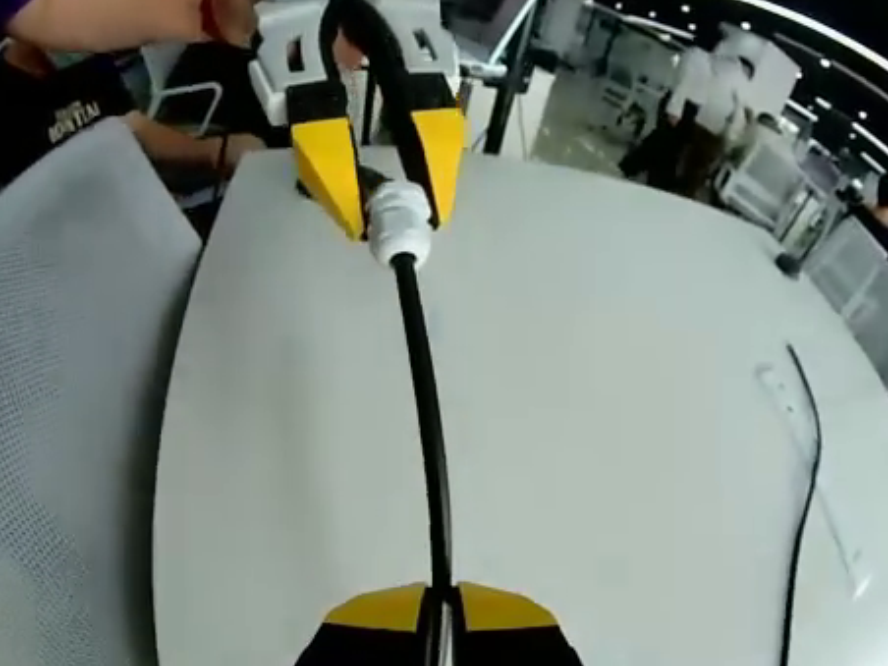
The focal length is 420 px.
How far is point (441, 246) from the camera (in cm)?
39.2
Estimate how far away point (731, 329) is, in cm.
41.6
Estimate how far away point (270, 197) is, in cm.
41.3
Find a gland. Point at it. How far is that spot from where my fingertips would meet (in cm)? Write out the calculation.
Where the fingertips would meet: at (438, 574), depth ≈ 12.5 cm
Gland: at (393, 224), depth ≈ 11.7 cm
Forward = object depth - fingertip depth = 11.7 - 12.5 = -0.8 cm
Right of the fingertips ≈ -1.4 cm
Down from the fingertips ≈ -10.9 cm
Straight-line distance = sqrt(forward^2 + right^2 + down^2) = sqrt((-0.8)^2 + (-1.4)^2 + (-10.9)^2) = 11.0 cm
